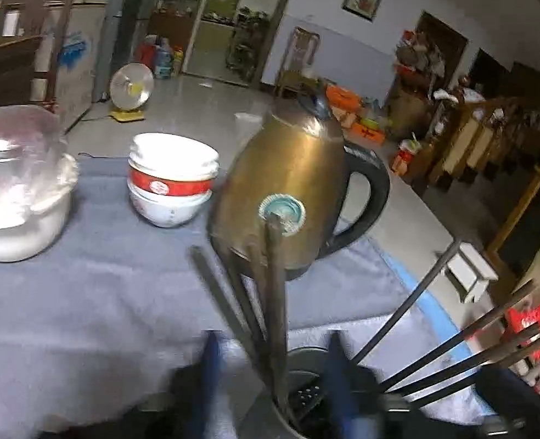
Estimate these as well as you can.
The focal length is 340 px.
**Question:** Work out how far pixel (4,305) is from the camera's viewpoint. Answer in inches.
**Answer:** 10.4

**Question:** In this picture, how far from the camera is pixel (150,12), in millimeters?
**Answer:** 2969

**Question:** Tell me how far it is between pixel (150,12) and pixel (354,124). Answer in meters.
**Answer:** 2.755

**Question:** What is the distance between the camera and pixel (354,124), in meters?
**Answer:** 4.031

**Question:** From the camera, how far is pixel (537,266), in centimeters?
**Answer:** 135.4

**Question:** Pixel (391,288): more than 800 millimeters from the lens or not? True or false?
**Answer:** false

